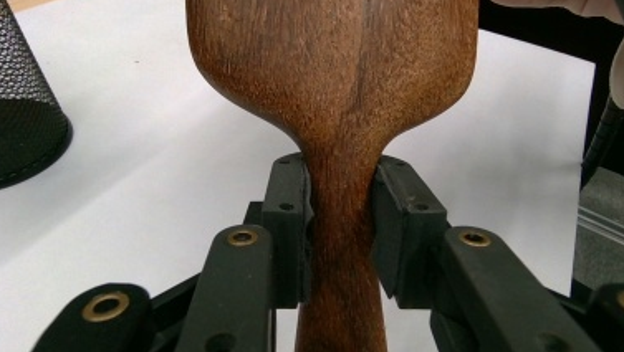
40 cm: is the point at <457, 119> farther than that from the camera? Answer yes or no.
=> No
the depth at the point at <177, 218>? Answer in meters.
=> 0.205 m
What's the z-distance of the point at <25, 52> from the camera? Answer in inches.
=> 7.7 in
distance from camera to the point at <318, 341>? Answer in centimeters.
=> 9.0 cm
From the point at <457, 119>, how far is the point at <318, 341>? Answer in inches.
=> 10.0 in
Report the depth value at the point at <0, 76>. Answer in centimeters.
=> 18.3 cm
